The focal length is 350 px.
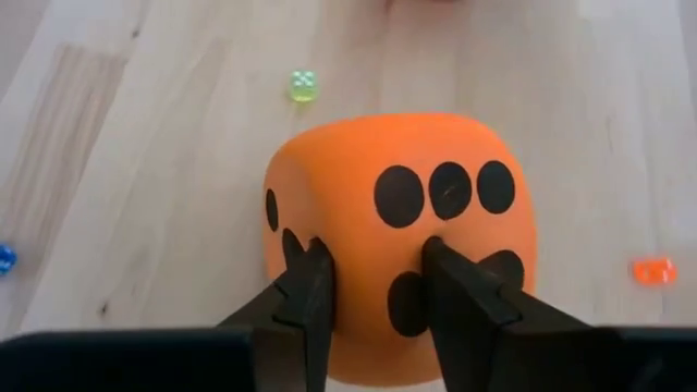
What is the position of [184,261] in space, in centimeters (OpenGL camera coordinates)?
(-7.4, -3.1, -16.0)

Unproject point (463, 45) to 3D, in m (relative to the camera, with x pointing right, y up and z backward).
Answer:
(0.073, 0.094, -0.221)

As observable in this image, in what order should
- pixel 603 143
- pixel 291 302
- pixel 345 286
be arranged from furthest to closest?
pixel 603 143 > pixel 345 286 > pixel 291 302

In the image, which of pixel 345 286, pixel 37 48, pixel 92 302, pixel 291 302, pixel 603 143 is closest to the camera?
pixel 291 302

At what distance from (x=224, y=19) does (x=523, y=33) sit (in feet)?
0.62

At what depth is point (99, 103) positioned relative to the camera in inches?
6.74

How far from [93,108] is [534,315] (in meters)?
0.20

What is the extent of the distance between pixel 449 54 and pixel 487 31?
0.117ft

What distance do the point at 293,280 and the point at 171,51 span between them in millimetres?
165

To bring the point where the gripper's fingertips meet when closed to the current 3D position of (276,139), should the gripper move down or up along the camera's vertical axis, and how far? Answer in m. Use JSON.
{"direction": "up", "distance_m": 0.047}

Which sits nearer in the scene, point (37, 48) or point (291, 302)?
point (291, 302)

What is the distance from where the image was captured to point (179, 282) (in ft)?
0.52

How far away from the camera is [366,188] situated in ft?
0.32

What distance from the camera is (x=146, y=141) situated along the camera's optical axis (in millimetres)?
171

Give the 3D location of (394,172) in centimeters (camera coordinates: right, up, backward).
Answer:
(1.3, 0.6, -9.9)

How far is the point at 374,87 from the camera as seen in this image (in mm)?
201

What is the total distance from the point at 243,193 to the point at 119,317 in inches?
2.93

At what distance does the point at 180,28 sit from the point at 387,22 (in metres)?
0.12

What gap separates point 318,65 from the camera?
0.20 m

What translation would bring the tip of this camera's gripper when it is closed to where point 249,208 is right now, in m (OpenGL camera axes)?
(-0.058, 0.012, -0.063)

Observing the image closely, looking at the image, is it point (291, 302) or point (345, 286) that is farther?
point (345, 286)

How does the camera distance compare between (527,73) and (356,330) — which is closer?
(356,330)

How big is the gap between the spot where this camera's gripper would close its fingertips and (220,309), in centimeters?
9.0

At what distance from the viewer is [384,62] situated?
0.679 ft

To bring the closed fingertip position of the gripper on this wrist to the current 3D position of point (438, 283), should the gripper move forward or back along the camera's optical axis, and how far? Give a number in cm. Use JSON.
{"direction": "back", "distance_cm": 2.4}

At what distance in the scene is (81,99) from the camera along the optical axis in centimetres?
17.0

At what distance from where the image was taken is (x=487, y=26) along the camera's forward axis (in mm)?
228
